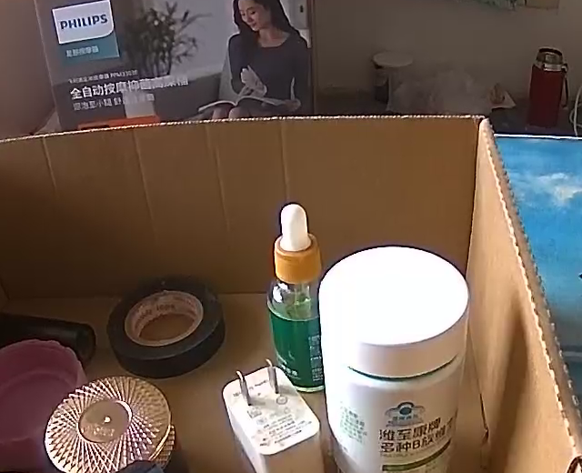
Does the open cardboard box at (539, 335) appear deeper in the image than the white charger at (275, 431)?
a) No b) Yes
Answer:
a
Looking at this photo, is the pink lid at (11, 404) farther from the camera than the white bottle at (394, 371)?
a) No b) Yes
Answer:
b
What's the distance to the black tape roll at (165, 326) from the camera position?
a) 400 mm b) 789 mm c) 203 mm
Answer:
a
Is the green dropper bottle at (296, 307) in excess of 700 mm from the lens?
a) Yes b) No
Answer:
b
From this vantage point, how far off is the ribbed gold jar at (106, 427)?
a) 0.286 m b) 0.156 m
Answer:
a
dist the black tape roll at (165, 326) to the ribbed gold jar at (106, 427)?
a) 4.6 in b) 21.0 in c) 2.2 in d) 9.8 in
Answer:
a
